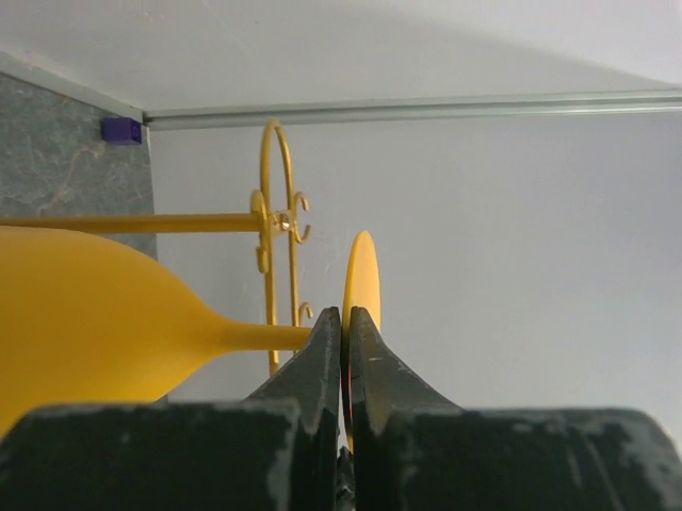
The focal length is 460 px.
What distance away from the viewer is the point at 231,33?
454 mm

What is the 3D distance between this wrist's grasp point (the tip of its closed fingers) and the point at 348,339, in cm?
3.6

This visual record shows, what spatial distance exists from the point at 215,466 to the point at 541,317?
85.6 cm

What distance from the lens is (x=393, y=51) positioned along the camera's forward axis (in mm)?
507

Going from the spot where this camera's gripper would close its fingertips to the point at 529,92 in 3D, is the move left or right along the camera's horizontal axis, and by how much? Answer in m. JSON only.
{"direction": "right", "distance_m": 0.286}

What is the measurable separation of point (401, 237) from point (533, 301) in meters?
0.259

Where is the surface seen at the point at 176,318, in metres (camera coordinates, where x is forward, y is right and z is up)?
(0.161, -0.057, -0.022)

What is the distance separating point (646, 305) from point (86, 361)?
2.912 ft

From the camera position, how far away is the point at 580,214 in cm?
77.9

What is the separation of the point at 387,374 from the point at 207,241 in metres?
0.782

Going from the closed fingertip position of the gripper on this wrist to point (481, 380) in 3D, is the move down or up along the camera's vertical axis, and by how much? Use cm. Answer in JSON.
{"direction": "down", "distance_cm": 20.6}

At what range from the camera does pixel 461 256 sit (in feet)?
2.630

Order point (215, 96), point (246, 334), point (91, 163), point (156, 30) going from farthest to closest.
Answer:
point (215, 96) > point (91, 163) > point (156, 30) > point (246, 334)

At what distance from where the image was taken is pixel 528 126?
0.770m

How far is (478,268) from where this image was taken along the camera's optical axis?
0.801 metres

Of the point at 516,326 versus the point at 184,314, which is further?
the point at 516,326

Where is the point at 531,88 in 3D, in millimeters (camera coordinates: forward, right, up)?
(672, 283, 247)

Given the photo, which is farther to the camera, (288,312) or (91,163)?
(288,312)

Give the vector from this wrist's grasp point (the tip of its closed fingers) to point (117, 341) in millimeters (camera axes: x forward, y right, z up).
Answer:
(3, -75, -9)

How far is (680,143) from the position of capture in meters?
0.753

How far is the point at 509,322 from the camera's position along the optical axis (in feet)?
2.641

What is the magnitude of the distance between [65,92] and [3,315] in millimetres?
531

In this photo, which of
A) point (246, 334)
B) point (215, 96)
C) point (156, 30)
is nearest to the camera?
point (246, 334)

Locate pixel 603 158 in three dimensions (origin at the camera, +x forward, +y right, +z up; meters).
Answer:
(0.766, 0.447, 0.166)

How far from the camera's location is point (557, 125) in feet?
2.513

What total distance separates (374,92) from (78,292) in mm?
602
